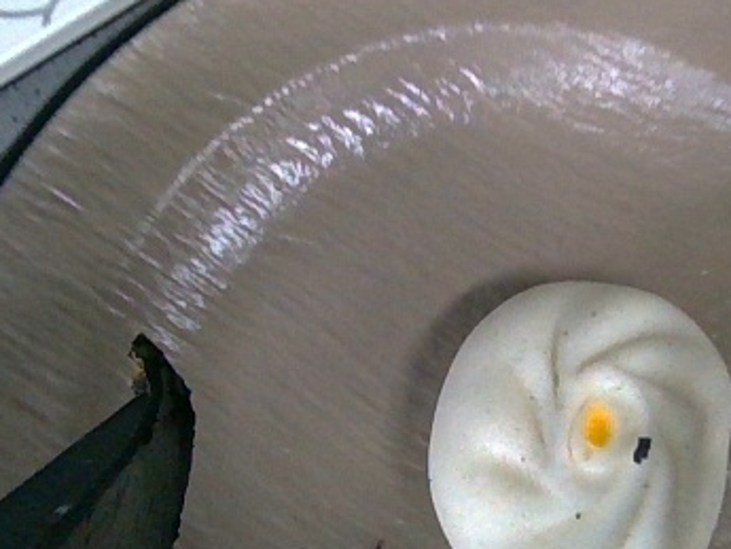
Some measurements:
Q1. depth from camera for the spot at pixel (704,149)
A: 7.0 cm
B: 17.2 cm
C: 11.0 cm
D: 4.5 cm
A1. B

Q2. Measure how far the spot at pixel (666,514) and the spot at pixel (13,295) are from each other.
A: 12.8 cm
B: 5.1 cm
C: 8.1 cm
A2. A

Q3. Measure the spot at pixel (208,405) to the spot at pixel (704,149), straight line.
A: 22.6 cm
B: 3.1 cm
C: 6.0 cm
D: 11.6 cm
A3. D

